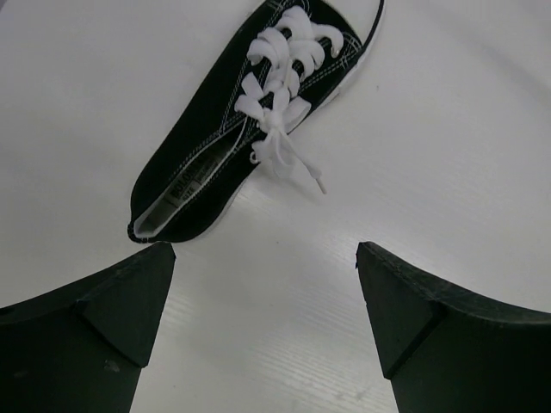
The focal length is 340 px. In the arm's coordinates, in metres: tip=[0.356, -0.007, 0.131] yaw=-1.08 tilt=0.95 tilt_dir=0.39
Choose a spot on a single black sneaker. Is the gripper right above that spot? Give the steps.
Single black sneaker: pixel (250, 129)
Where the gripper would land: (250, 239)
Offset right in the image ≈ -0.004 m
Offset up in the image ≈ 0.065 m
Image right, in the arm's axes = (cos(yaw), sin(yaw)) = (cos(-1.08), sin(-1.08)) = (0.471, -0.882)
Image up, in the arm's axes = (-sin(yaw), cos(yaw)) = (0.882, 0.471)
Move = offset right * image right + offset up * image up = -0.004 * (0.471, -0.882) + 0.065 * (0.882, 0.471) = (0.055, 0.034) m
Target = tip + move = (0.356, -0.007) + (0.055, 0.034) = (0.411, 0.027) m
Distance to move = sqrt(0.055^2 + 0.034^2) = 0.065 m
Lined up (within 0.02 m)? 0.065 >= 0.02, so no
